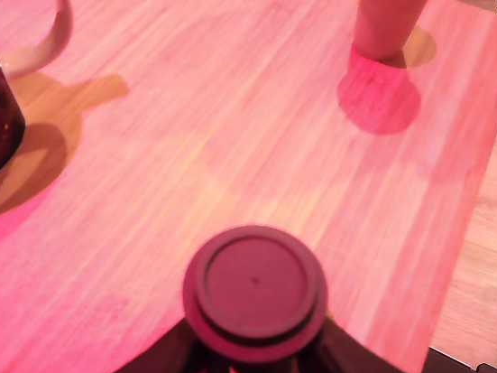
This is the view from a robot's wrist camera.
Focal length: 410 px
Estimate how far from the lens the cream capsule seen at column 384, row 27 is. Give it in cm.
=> 18.2 cm
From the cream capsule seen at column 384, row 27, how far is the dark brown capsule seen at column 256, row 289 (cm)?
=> 14.6 cm
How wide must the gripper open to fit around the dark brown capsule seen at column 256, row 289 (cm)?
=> 3.5 cm
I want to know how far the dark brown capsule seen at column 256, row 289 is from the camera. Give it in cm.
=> 9.8 cm
